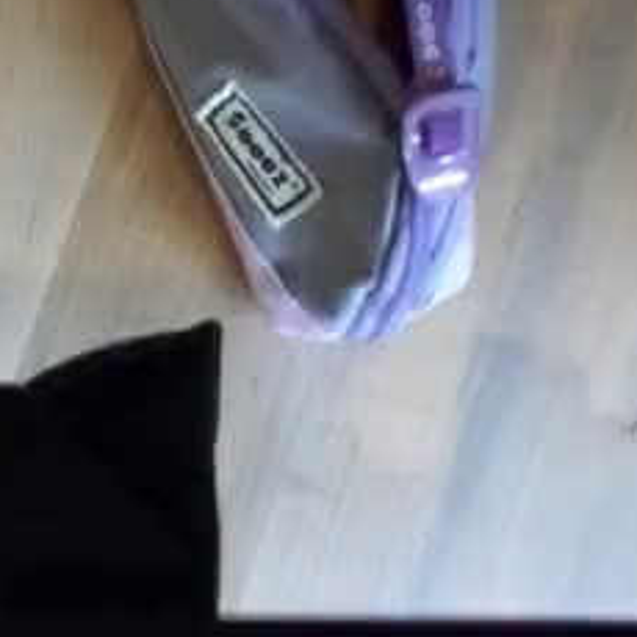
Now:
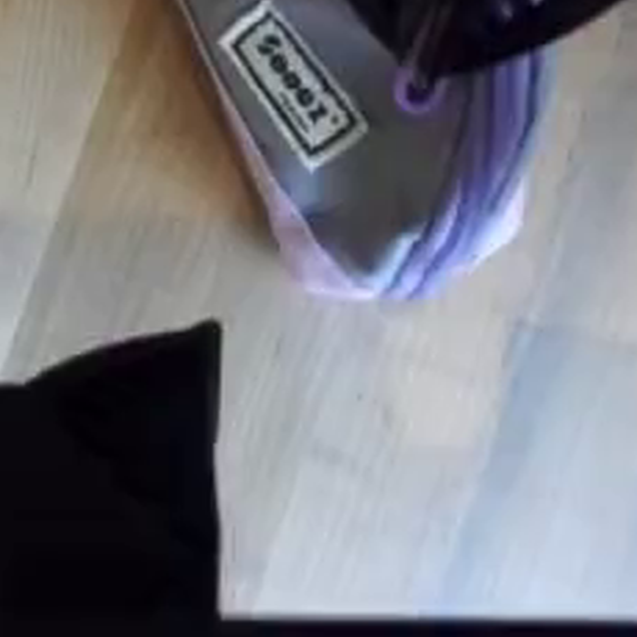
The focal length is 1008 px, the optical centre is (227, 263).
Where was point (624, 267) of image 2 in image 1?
[566, 311]
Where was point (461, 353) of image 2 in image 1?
[420, 389]
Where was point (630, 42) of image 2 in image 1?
[565, 114]
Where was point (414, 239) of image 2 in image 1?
[369, 286]
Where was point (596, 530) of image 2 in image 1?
[545, 551]
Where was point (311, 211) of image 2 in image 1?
[279, 263]
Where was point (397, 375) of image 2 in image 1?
[362, 410]
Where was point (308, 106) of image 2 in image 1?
[271, 173]
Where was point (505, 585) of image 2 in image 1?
[463, 603]
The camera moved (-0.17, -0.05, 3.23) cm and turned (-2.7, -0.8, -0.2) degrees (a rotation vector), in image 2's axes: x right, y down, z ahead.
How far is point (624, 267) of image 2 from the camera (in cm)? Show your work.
Same point in image 1: (566, 311)
Lens distortion: small
With the camera's turn undone = (566, 311) rotated by (2.7, 0.8, 0.2) degrees = (581, 265)
Disparity in x = 581 − 624 = -43 px
Pixels from centre = 581 − 227 = 354 px
Depth = (focal length × move right − pixels from centre × move ahead) / disparity = (1008 × (-0.17) − 354 × 3.23) / (-43) = (-171.36 − 1143.42) / (-43) = -1314.78 / (-43) = 30.6 cm
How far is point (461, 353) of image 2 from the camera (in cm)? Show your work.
Same point in image 1: (420, 389)
Lens distortion: small
With the camera's turn undone = (420, 389) rotated by (2.7, 0.8, 0.2) degrees = (433, 342)
Disparity in x = 433 − 461 = -28 px
Pixels from centre = 433 − 227 = 206 px
Depth = (focal length × move right − pixels from centre × move ahead) / disparity = (1008 × (-0.17) − 206 × 3.23) / (-28) = (-171.36 − 665.38) / (-28) = -836.74 / (-28) = 29.9 cm
